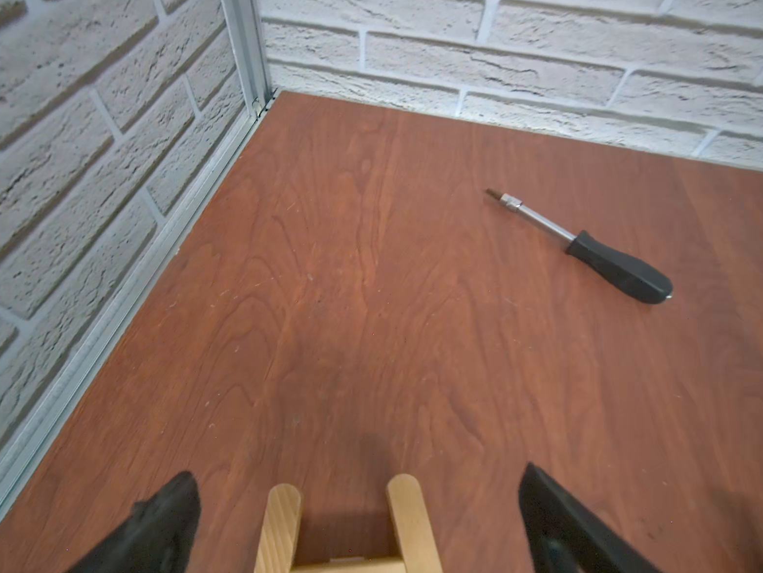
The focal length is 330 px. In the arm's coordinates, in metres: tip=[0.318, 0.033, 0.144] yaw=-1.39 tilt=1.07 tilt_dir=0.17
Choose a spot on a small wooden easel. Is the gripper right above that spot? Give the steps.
Small wooden easel: at (276, 527)
Going straight down, the gripper lands at: (355, 510)
Error right in the image ≈ -0.042 m
Error up in the image ≈ -0.009 m
Image right, in the arm's axes = (cos(yaw), sin(yaw)) = (cos(-1.39), sin(-1.39)) = (0.180, -0.984)
Image up, in the arm's axes = (-sin(yaw), cos(yaw)) = (0.984, 0.180)
Move = error right × image right + error up × image up = -0.042 × (0.180, -0.984) + (-0.009) × (0.984, 0.180) = (-0.016, 0.040) m
Goal = tip + move = (0.318, 0.033) + (-0.016, 0.040) = (0.302, 0.073) m
Length of the move = √((-0.016)² + 0.040²) = 0.043 m
Lined up (within 0.02 m)? 0.043 ≥ 0.02, so no
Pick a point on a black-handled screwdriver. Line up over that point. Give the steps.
Black-handled screwdriver: at (627, 273)
Going straight down, the gripper lands at: (355, 510)
Error right in the image ≈ 0.240 m
Error up in the image ≈ 0.167 m
Image right, in the arm's axes = (cos(yaw), sin(yaw)) = (cos(-1.39), sin(-1.39)) = (0.180, -0.984)
Image up, in the arm's axes = (-sin(yaw), cos(yaw)) = (0.984, 0.180)
Move = error right × image right + error up × image up = 0.240 × (0.180, -0.984) + 0.167 × (0.984, 0.180) = (0.208, -0.206) m
Goal = tip + move = (0.318, 0.033) + (0.208, -0.206) = (0.526, -0.173) m
Length of the move = √(0.208² + (-0.206)²) = 0.293 m
Lined up before the move (within 0.02 m)? 0.293 ≥ 0.02, so no
